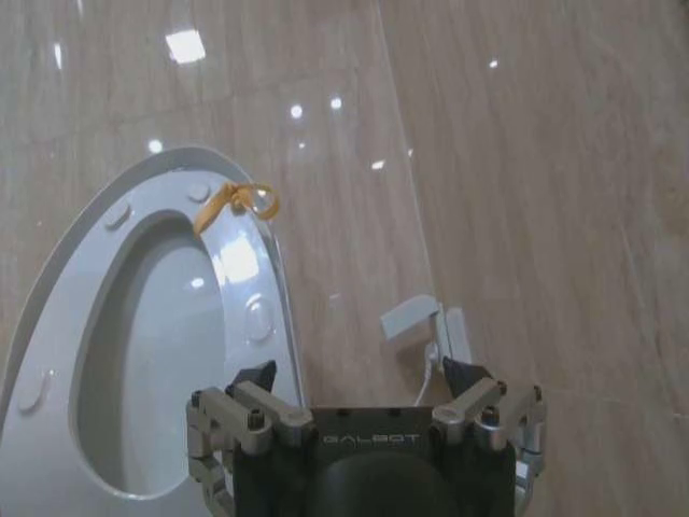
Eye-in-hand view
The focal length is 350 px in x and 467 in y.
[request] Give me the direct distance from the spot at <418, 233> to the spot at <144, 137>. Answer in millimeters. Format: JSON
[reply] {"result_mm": 677}
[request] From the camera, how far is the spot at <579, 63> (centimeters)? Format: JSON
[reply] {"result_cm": 27.4}
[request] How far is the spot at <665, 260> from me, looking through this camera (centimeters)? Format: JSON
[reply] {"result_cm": 22.6}
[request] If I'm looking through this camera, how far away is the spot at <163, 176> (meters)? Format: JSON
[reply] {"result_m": 0.571}
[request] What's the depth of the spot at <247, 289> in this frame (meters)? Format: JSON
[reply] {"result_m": 0.457}
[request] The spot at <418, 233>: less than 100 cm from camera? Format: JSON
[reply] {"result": true}
